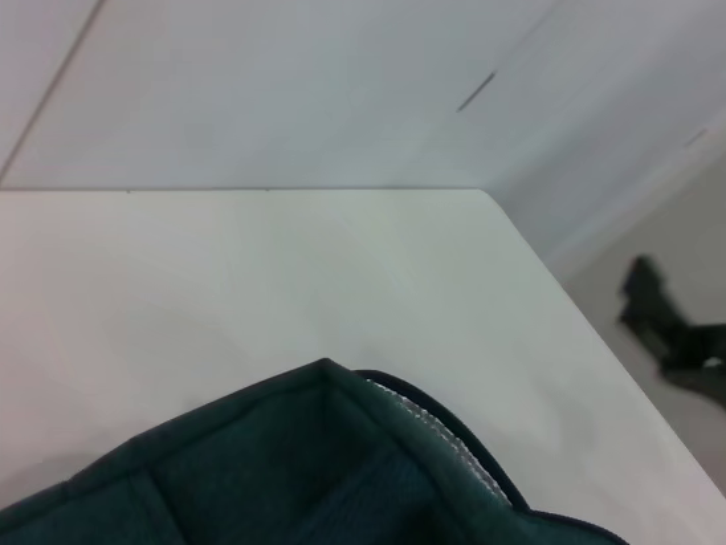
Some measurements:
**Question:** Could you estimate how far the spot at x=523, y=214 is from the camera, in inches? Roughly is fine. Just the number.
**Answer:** 42

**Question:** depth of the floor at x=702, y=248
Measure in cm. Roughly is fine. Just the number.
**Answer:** 143

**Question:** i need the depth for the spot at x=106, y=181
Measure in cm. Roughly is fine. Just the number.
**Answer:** 50

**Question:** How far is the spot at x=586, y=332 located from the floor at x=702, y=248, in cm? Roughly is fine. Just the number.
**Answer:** 69

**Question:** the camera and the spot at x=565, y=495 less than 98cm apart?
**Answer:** Yes.

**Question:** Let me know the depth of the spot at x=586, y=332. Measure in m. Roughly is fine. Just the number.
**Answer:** 0.85

